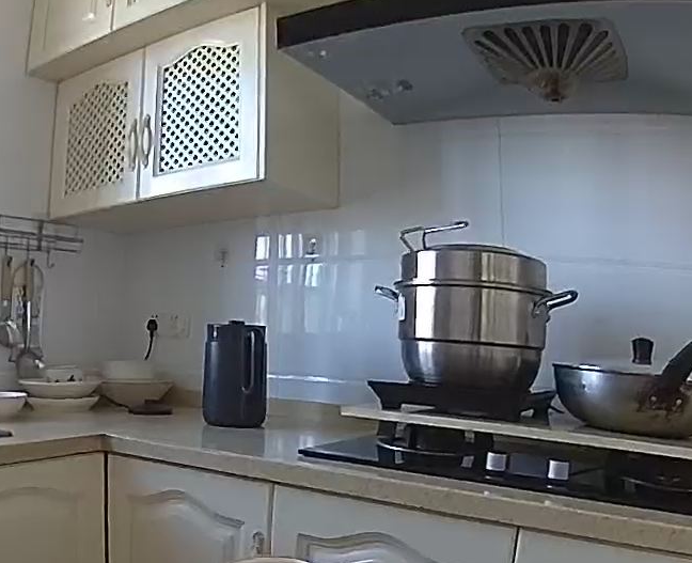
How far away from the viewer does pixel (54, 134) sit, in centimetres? ~179.5 cm.
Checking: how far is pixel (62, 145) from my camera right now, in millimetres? ~1777 mm.
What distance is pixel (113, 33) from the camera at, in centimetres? ~155.6 cm.
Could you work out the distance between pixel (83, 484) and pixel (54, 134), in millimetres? ~1122 mm.
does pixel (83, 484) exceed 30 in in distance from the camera Yep.
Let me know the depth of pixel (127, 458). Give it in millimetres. ~1177 mm.
